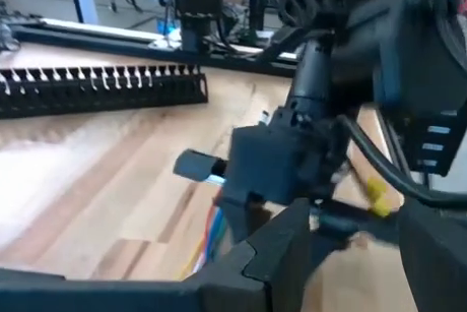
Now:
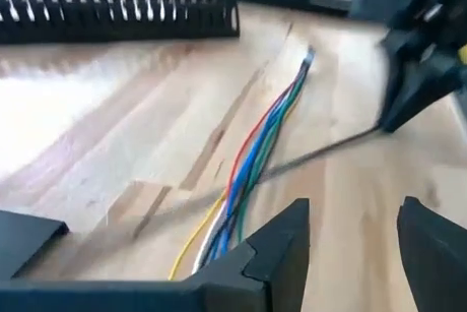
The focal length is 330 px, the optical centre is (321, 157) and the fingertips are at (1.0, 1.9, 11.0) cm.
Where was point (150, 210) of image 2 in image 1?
[133, 262]
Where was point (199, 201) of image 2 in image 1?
[174, 252]
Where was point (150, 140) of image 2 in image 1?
[131, 202]
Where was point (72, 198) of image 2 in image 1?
[67, 255]
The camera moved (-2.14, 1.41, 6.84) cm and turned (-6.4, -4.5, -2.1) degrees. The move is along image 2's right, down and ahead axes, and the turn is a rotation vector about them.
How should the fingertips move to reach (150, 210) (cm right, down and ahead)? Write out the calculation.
Match in image 1: (133, 262)
Lens distortion: small, but the point shifts too little to triangulate reliably
Depth by eye ≈ 20.9 cm
Right of the camera = (x - centre x) · depth / focal length = (150 - 321) · 20.9 / 330 = -10.8 cm
Down from the camera = (y - centre y) · depth / focal length = (210 - 157) · 20.9 / 330 = 3.4 cm
Offset = (right, down, depth) - fingertips = (-10.8, 3.4, 20.9) - (1.0, 1.9, 11.0) = (-11.8, 1.5, 9.9) cm
Between the fingers? no
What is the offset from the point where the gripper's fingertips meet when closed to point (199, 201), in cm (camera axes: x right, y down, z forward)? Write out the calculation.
Match in image 1: (174, 252)
Lens distortion: small
Corrected for the turn = (174, 252) rotated by (6.4, 4.5, 2.1) degrees = (205, 206)
Shift in x = 205 - 199 = 6 px, too small to triangulate
Depth by eye ≈ 22.0 cm
Right of the camera = (x - centre x) · depth / focal length = (199 - 321) · 22.0 / 330 = -8.1 cm
Down from the camera = (y - centre y) · depth / focal length = (201 - 157) · 22.0 / 330 = 2.9 cm
Offset = (right, down, depth) - fingertips = (-8.1, 2.9, 22.0) - (1.0, 1.9, 11.0) = (-9.1, 1.0, 11.0) cm
Between the fingers? no
